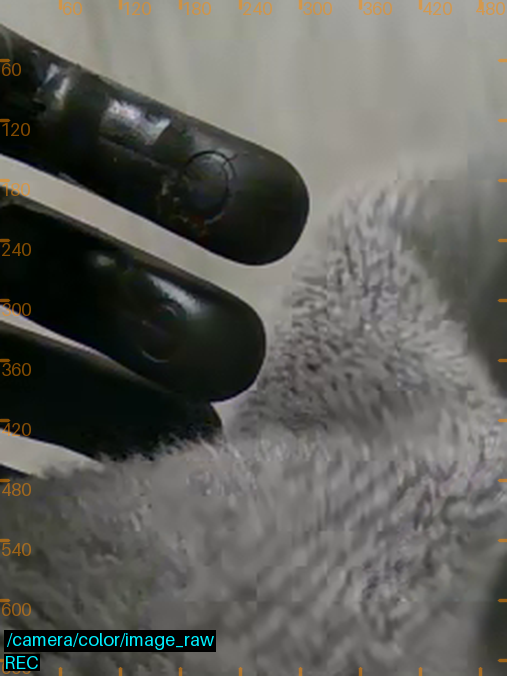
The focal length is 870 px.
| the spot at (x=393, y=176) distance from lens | 564 mm |
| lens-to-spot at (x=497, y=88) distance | 551 mm |
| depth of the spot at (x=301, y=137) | 584 mm |
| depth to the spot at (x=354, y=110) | 577 mm |
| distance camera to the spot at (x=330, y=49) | 583 mm |
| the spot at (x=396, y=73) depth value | 571 mm |
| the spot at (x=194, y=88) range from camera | 604 mm |
